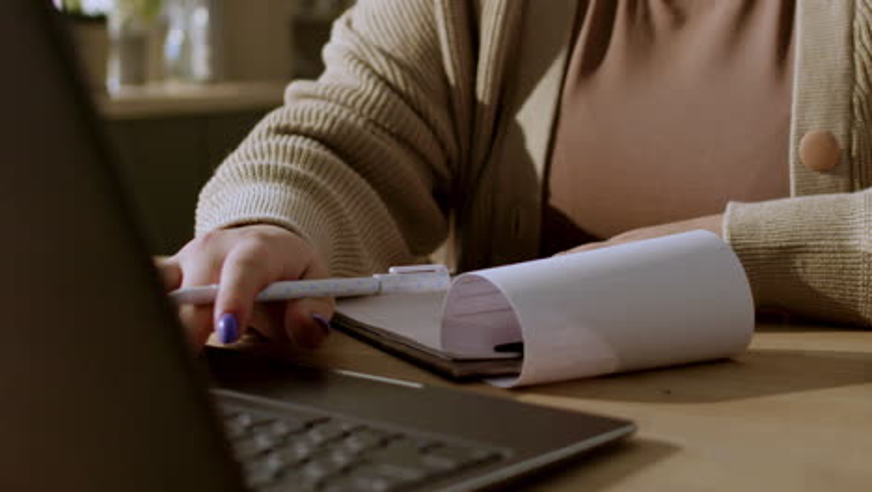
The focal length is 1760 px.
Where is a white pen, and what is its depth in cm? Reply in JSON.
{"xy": [334, 287], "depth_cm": 61.1}
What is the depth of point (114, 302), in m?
0.344
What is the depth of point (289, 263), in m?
0.631
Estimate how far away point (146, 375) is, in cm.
34.7
